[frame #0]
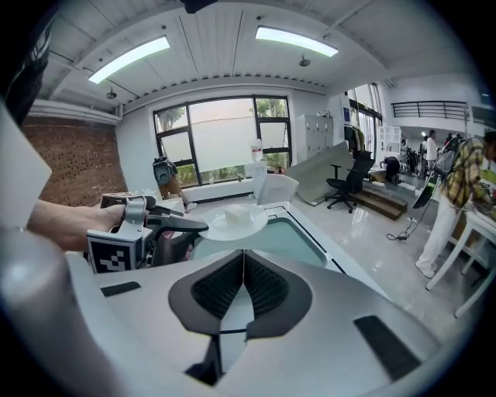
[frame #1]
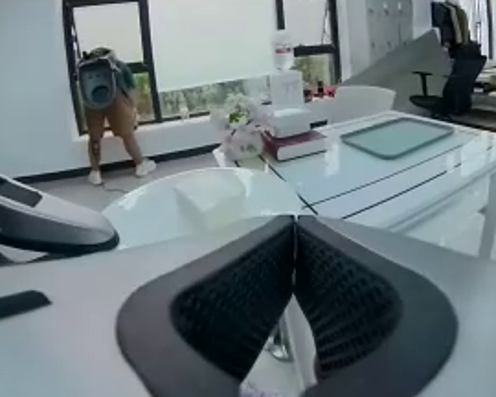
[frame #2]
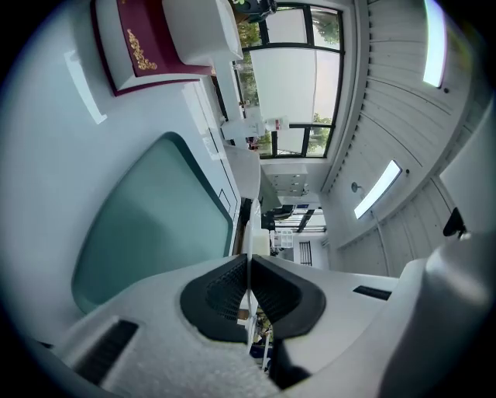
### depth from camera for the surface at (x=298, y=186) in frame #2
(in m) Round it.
The camera is 3.1 m from the surface at (x=298, y=186) in frame #2.

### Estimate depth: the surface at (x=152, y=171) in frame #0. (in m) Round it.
The surface at (x=152, y=171) in frame #0 sits about 2.5 m away.

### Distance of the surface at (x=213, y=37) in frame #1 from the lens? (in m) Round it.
Close to 3.0 m.

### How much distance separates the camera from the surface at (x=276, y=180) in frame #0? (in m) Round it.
It's 0.9 m away.

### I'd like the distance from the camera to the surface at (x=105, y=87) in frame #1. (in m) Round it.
2.3 m, roughly.

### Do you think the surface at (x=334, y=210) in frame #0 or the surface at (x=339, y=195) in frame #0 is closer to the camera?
That would be the surface at (x=334, y=210) in frame #0.

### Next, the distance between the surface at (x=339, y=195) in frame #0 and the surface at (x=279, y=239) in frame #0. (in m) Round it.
About 2.7 m.

